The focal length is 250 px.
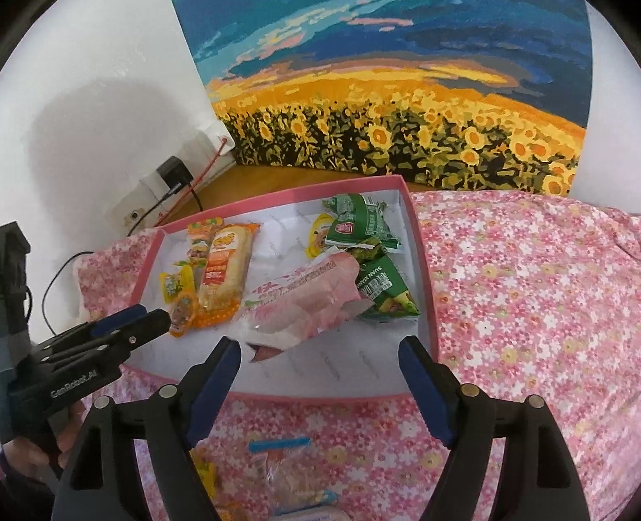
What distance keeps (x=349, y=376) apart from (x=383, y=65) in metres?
0.270

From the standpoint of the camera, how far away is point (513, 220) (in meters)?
0.179

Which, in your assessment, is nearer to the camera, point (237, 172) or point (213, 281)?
point (213, 281)

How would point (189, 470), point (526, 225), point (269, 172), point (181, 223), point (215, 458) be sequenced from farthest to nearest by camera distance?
point (269, 172) → point (181, 223) → point (526, 225) → point (215, 458) → point (189, 470)

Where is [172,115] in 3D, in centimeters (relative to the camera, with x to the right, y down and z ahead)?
(-23.7, -23.7, 30.8)

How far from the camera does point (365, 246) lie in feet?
0.516

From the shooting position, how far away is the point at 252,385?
0.169 metres

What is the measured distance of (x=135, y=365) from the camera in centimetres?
19.5

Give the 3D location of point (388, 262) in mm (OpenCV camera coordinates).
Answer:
(41, 1, 150)

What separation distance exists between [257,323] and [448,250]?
0.164 metres

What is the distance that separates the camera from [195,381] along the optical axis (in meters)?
0.072

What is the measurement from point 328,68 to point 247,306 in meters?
0.256

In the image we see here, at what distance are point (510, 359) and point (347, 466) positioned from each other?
0.130 m

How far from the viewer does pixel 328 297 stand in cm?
9.6

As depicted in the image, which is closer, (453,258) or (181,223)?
(453,258)

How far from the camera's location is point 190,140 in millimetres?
350

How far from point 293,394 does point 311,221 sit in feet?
0.505

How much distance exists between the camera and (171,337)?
211mm

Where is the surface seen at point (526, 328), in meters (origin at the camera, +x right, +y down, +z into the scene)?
(0.151, 0.047, 0.135)

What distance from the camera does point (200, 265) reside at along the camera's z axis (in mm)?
230

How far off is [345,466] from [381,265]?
0.130m

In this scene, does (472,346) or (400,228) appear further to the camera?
(400,228)

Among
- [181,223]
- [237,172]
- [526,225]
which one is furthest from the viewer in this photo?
[237,172]
